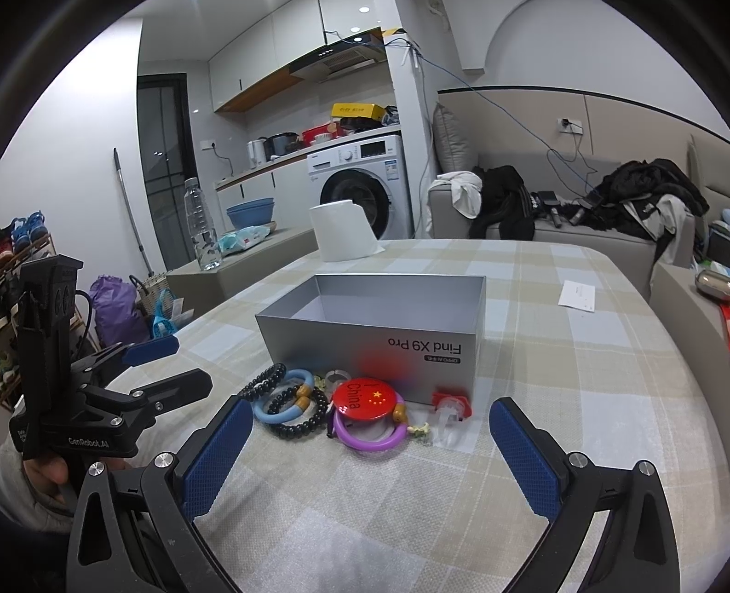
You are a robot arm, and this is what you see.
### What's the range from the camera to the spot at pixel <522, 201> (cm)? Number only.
116.6

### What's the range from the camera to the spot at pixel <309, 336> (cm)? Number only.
21.5

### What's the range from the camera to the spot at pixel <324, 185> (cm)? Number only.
158.6

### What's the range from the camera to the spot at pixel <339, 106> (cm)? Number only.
148.9

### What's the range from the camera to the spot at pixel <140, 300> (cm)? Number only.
103.9

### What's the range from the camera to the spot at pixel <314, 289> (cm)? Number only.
31.2

